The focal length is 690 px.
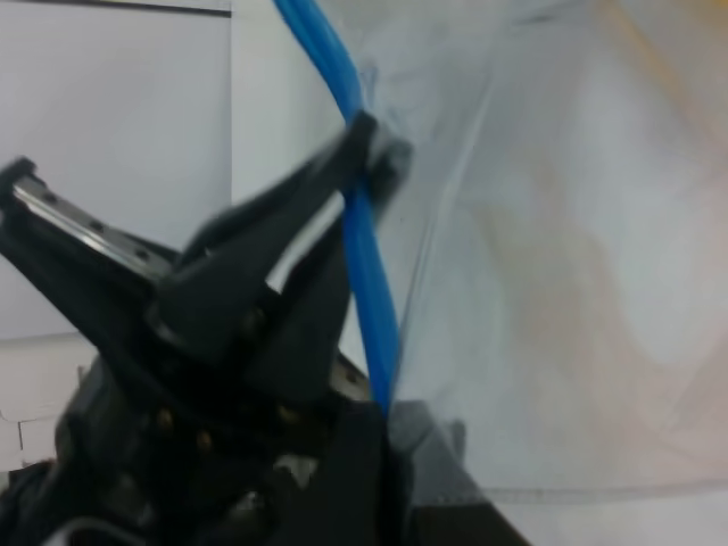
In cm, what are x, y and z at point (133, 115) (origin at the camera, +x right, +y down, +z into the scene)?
(-27.5, -18.7, 82.6)

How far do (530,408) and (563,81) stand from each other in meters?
0.144

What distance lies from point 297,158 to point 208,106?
26.4cm

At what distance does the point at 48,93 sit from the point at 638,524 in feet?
2.418

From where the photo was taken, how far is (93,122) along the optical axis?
0.812 meters

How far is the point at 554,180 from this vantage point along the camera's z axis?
30.0cm

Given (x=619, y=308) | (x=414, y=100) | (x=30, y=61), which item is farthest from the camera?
(x=30, y=61)

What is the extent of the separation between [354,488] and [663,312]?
215 mm

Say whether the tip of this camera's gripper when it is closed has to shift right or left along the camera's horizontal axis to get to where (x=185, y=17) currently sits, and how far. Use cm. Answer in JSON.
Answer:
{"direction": "left", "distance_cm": 20.5}

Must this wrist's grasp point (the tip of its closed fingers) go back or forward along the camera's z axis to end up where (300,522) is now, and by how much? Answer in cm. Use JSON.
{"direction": "back", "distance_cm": 3.9}

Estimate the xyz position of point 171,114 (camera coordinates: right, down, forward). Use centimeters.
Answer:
(-23.6, -19.2, 84.1)

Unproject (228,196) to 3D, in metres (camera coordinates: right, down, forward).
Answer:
(-0.184, -0.103, 0.921)

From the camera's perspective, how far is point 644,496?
0.289m

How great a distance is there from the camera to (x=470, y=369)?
33.2 cm

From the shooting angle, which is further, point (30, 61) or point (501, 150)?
point (30, 61)

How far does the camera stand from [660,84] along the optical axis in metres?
0.259

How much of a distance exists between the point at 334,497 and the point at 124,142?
0.826 metres

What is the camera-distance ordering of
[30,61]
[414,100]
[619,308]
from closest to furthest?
1. [619,308]
2. [414,100]
3. [30,61]

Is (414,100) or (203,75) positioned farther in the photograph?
(203,75)

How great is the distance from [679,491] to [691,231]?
104 mm

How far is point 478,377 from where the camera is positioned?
0.330m

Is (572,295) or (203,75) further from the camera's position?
(203,75)

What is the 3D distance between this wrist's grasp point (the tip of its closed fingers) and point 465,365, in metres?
0.218

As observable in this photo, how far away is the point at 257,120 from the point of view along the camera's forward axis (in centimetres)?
72.8

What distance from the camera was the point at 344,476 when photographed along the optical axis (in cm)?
9.1

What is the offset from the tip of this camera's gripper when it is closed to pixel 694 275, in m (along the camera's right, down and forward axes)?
(0.118, -0.029, 0.138)

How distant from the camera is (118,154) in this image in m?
0.843
